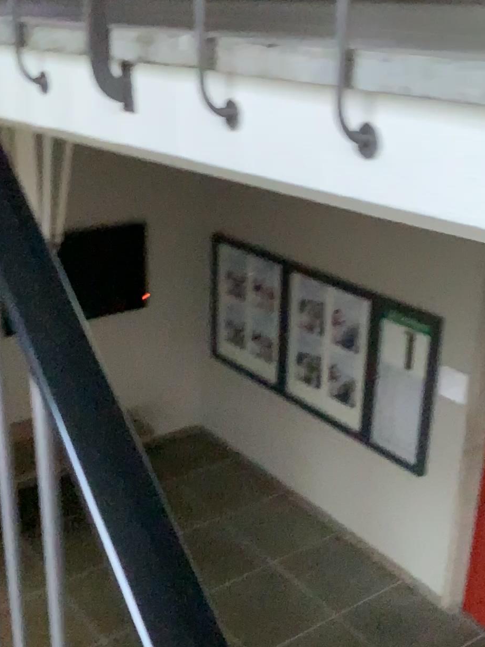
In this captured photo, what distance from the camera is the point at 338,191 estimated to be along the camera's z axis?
1248 millimetres

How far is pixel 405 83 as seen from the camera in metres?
1.06

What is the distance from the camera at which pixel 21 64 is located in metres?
1.81

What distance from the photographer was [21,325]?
2.01ft

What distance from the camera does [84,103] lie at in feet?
5.61

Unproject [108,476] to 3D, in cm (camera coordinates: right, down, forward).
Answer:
(-8, 9, 52)

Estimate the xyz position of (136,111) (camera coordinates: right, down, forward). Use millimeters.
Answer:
(-198, -395, 1583)

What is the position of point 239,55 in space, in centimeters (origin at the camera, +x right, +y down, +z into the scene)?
(0, -40, 128)

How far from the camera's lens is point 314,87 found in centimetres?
119

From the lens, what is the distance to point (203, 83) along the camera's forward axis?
55.1 inches

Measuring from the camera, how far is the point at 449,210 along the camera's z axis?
1.12 metres

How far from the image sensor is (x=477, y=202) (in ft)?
3.51

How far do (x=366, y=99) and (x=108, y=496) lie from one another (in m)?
0.79
